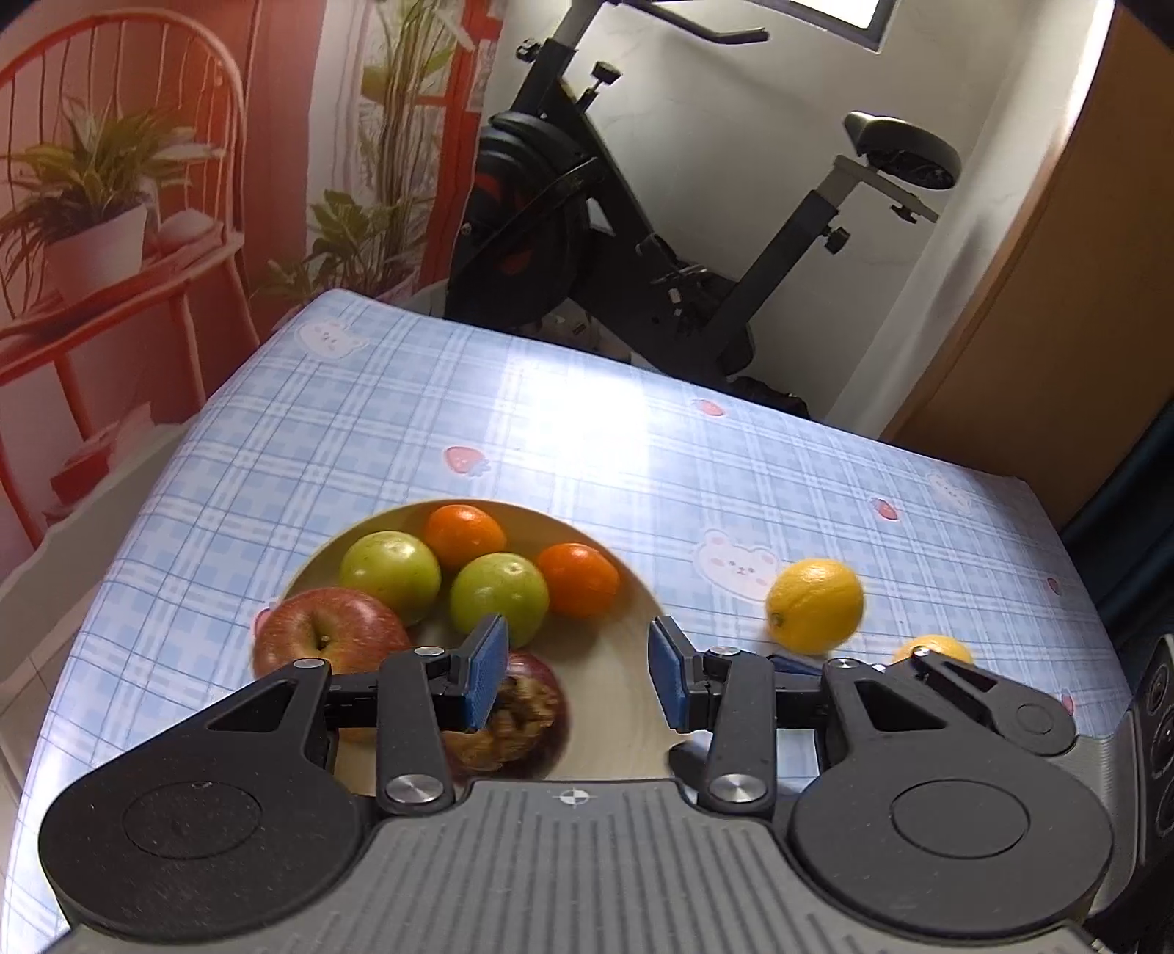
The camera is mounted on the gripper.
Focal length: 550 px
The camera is 0.241 meters above the table.
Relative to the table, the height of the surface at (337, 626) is 0.058 meters.
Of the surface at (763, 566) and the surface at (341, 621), the surface at (341, 621) is higher.
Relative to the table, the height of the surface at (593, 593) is 0.024 meters.
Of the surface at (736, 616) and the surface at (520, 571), the surface at (520, 571) is higher.
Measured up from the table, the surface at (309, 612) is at 0.057 meters.
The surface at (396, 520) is 0.023 meters above the table.
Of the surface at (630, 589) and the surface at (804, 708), the surface at (804, 708) is higher.
